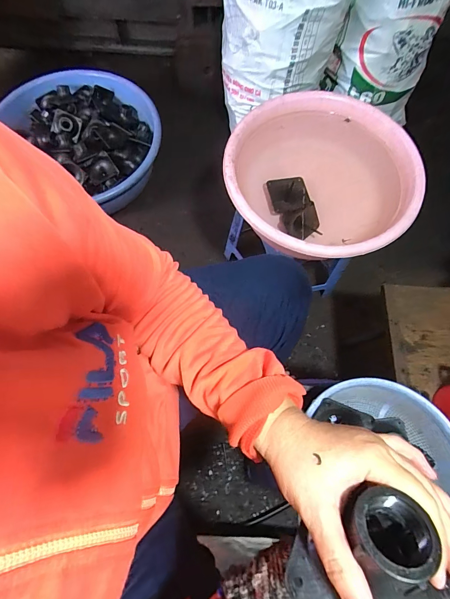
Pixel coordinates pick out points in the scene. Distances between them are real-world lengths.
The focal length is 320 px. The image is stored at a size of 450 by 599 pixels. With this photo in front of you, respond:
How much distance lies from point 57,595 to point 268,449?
145 millimetres

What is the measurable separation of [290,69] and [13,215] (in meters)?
1.23

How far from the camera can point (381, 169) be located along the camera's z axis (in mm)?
799

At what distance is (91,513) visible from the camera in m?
0.19

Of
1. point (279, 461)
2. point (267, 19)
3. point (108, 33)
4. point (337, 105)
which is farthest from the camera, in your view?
point (108, 33)

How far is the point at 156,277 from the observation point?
1.002 ft

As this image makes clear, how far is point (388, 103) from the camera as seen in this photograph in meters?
1.34

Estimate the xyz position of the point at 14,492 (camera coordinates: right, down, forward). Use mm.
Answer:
(-101, 93, 156)

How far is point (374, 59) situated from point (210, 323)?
1.34m

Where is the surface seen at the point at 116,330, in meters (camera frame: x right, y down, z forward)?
(-0.076, 0.022, 0.227)

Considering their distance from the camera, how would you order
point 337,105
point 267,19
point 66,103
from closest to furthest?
point 337,105 → point 267,19 → point 66,103

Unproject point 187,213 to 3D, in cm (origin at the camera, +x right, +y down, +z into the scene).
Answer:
(-17.0, -39.4, 148.0)

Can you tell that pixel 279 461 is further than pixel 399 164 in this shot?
No

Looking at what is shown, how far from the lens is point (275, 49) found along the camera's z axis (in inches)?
40.60

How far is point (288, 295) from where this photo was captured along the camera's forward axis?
1.638 ft

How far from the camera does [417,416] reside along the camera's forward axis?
0.56m

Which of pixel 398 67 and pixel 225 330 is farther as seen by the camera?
pixel 398 67

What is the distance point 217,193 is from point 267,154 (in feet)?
2.03

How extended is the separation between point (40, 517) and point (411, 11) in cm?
153.3

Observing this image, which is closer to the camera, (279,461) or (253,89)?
(279,461)

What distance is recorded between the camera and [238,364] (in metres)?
0.27

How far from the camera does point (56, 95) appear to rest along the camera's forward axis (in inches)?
49.53

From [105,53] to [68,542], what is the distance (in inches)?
79.39
